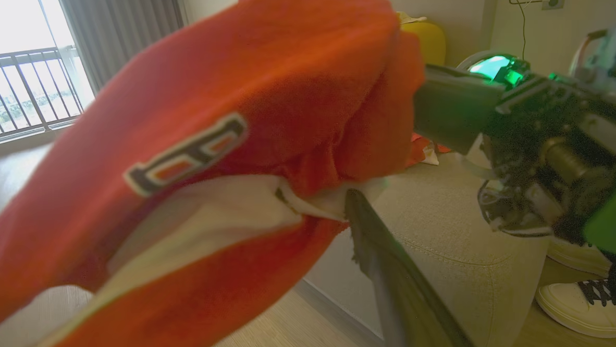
<question>Could you estimate how far the surface at column 42, row 85 is from the camera? Reply in plain English.</question>
<answer>The surface at column 42, row 85 lies at roughly 2.22 m from the camera.</answer>
<question>What's the straight distance from the surface at column 42, row 85 over to the surface at column 113, row 47? Reply in plain English.</question>
<answer>The actual distance between the surface at column 42, row 85 and the surface at column 113, row 47 is close to 0.74 m.</answer>
<question>Depth of the surface at column 551, row 38 from the viewer? Reply in plain English.</question>
<answer>The z-distance from the camera to the surface at column 551, row 38 is 1.15 m.</answer>
<question>From the camera's point of view, is the surface at column 113, row 47 more than 5 m away? Return a boolean.</question>
<answer>false</answer>
<question>Range to the surface at column 71, row 116? Reply in plain English.</question>
<answer>The surface at column 71, row 116 has a depth from the camera of 2.42 m.</answer>
<question>Along the viewing direction, how far away is the surface at column 91, row 54? Reply in plain English.</question>
<answer>Relative to the camera, the surface at column 91, row 54 sits at a depth of 2.38 m.</answer>
